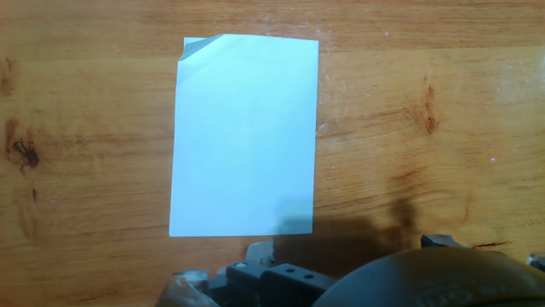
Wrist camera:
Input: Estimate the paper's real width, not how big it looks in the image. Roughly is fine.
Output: around 15 cm
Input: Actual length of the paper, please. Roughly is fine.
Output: around 22 cm
